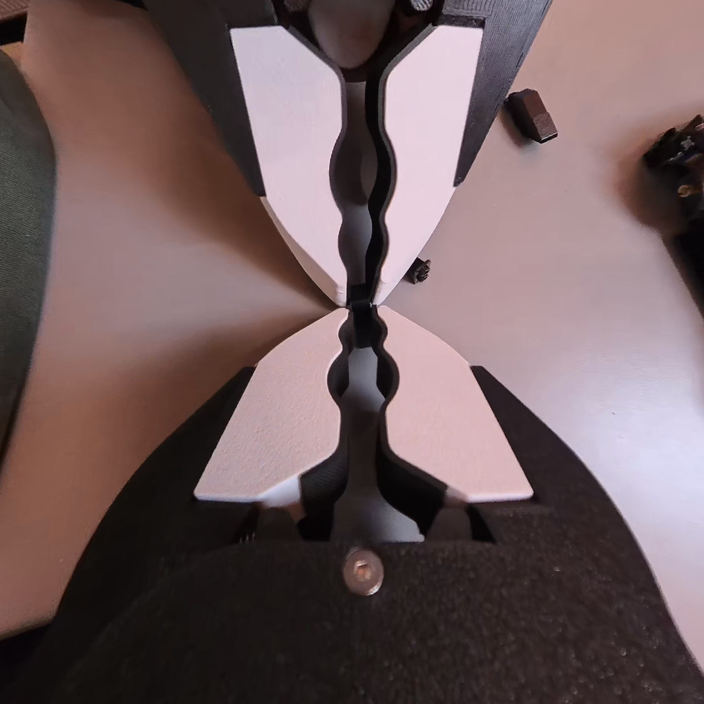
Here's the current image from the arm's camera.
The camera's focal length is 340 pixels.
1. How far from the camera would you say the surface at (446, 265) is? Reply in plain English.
From the viewpoint of this photo, the surface at (446, 265) is 15.4 cm away.
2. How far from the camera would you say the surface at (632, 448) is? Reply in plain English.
From the viewpoint of this photo, the surface at (632, 448) is 13.7 cm away.
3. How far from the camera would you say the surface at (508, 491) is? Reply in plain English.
From the viewpoint of this photo, the surface at (508, 491) is 6.5 cm away.
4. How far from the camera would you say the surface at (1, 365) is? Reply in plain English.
From the viewpoint of this photo, the surface at (1, 365) is 15.8 cm away.
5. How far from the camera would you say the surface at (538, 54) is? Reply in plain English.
From the viewpoint of this photo, the surface at (538, 54) is 16.1 cm away.
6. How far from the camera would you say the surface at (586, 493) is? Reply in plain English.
From the viewpoint of this photo, the surface at (586, 493) is 6.4 cm away.
